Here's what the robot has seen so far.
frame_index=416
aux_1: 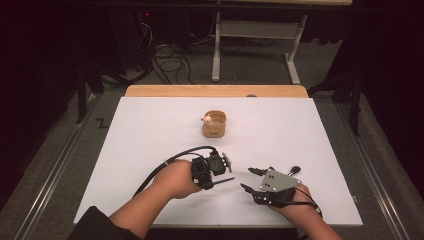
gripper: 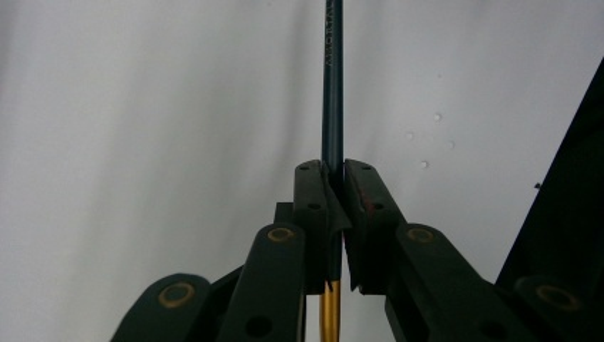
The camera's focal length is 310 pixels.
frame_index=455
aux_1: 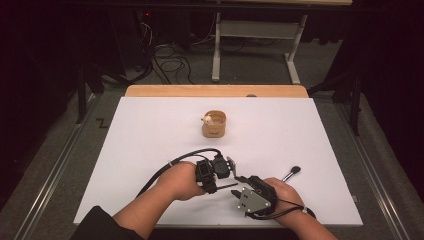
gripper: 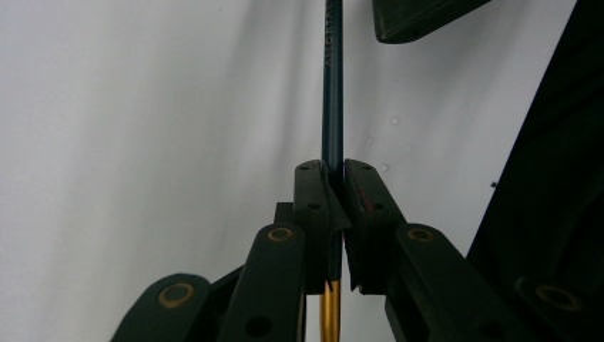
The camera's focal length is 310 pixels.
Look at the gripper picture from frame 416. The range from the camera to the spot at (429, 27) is 13.5 centimetres.
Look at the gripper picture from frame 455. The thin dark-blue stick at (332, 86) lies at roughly 9.2 centimetres from the camera.
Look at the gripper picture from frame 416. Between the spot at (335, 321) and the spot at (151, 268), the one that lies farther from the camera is the spot at (151, 268).
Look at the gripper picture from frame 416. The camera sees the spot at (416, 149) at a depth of 14.3 centimetres.
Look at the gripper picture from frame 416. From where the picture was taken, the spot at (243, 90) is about 14.2 centimetres away.
